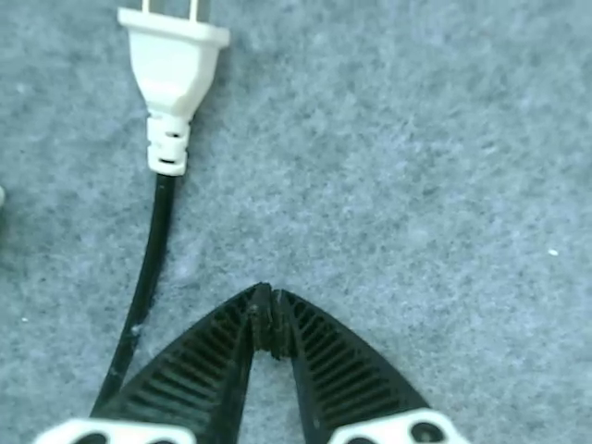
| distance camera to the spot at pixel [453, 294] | 0.122 m. |
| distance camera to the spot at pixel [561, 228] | 0.116 m. |
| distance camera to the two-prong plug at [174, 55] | 0.103 m. |
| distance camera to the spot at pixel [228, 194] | 0.122 m. |
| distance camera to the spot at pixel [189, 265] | 0.128 m. |
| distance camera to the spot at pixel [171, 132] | 0.112 m. |
